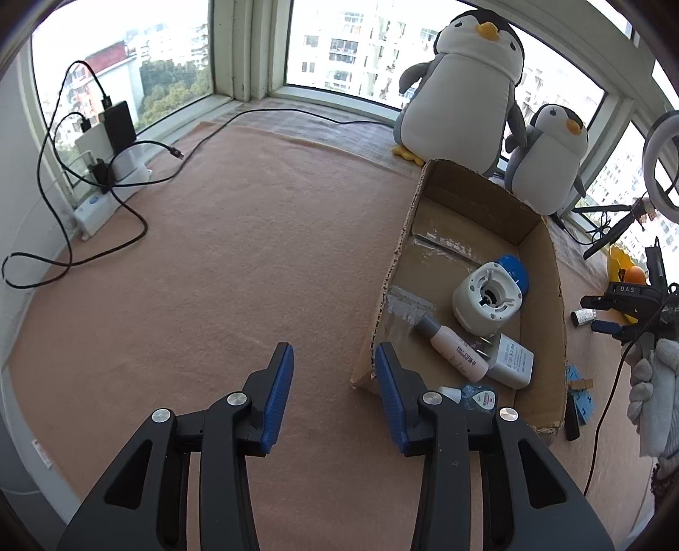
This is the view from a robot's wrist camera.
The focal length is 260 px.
closest between the white charger near (512, 360) and the blue disc near (516, 269) ... The white charger
spatial distance the cardboard box near (552, 271) to the white bottle near (452, 348) ... 0.152 meters
distance from camera to the white bottle near (452, 348) ... 0.180 meters
front-most of the cardboard box near (552, 271), the spot at pixel (559, 246) ... The cardboard box near (552, 271)
the spot at pixel (468, 246) distance to camera ... 0.270 meters
